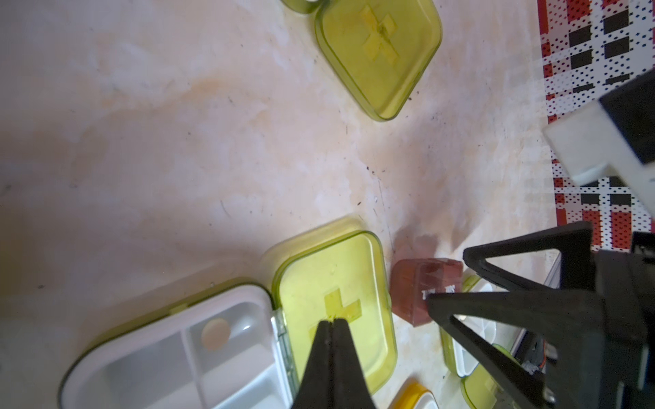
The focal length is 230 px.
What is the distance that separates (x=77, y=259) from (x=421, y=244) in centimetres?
19.3

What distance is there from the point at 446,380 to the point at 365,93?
0.248 metres

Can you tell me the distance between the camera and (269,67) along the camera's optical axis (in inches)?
4.39

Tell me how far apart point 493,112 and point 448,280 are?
18.5 cm

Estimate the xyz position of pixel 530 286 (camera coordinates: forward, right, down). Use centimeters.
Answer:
(17.3, 15.2, 6.0)

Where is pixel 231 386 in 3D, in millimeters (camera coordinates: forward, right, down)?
(91, -39, 69)

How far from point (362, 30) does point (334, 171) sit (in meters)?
0.083

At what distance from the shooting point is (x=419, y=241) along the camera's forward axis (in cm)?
18.3

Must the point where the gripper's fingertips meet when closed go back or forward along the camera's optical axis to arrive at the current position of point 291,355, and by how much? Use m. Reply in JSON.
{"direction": "forward", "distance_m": 0.021}

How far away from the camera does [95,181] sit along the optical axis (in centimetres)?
8.0

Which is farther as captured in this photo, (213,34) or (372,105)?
(372,105)

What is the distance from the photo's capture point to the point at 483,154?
0.776 feet

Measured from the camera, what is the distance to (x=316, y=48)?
0.410ft

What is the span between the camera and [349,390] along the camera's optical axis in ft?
0.197

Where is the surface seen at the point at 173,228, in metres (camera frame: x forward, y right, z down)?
(0.093, -0.063, 0.010)

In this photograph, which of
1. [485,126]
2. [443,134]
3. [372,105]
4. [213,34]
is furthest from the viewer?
[485,126]

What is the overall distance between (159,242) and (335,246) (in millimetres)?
84

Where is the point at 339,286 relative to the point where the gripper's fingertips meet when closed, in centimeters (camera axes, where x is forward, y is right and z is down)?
(4.4, 0.6, -0.3)

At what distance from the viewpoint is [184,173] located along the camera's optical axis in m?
0.094

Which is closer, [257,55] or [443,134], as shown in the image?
[257,55]

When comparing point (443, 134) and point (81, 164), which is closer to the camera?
point (81, 164)

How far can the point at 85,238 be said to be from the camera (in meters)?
0.079

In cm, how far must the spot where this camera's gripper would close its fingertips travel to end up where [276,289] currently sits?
3.3

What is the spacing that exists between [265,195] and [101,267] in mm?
64

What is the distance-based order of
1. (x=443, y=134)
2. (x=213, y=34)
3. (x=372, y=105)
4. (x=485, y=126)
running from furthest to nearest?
(x=485, y=126)
(x=443, y=134)
(x=372, y=105)
(x=213, y=34)

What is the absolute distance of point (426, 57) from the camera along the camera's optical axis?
173 millimetres

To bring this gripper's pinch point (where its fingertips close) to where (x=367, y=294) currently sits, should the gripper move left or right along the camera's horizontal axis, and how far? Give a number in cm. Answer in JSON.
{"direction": "right", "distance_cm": 2.5}
